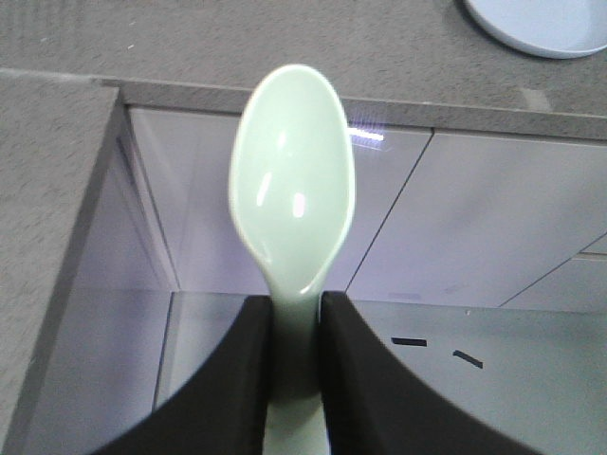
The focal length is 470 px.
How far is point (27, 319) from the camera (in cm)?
42.0
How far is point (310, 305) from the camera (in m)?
0.11
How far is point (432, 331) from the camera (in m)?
1.28
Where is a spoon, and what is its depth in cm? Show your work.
Position in the image: (291, 166)
Edge pixels: (291, 65), (291, 426)
Size in pixels = 426 - 65 = 361 px
Real size ≈ 9.1 cm
Depth = focal length · real size / size in pixels = 470 · 9.1 / 361 = 11.8 cm
